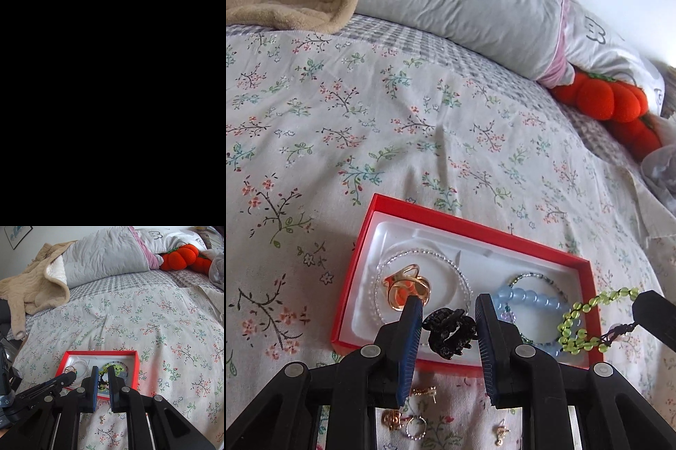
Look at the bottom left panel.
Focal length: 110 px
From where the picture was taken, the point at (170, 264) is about 19in away.
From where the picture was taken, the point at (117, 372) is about 7in away.
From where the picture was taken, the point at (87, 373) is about 9in away.
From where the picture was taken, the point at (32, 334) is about 23in away.
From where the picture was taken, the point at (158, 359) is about 9in away.
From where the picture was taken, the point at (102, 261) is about 22in away.
